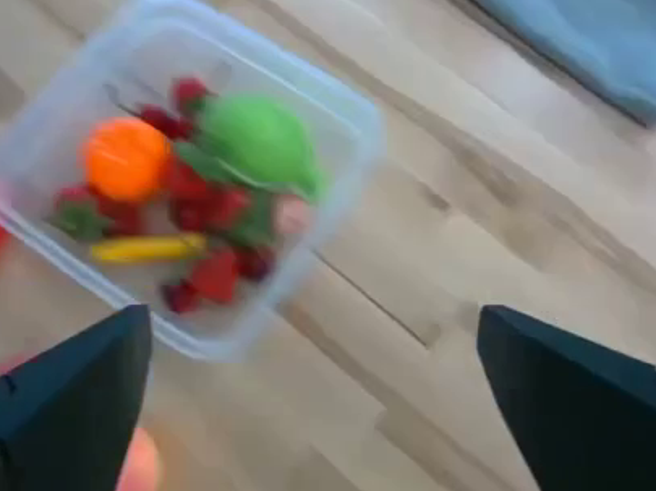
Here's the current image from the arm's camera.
To be level with the orange ball at pixel column 127, row 149, the gripper must still advance 212 millimetres.
Seen from the camera, the small red strawberry at pixel column 180, row 297 lies at a depth of 303 millimetres.
The horizontal offset in the image from the tool tip to the orange ball at pixel column 127, row 149 is 101 millimetres to the left.
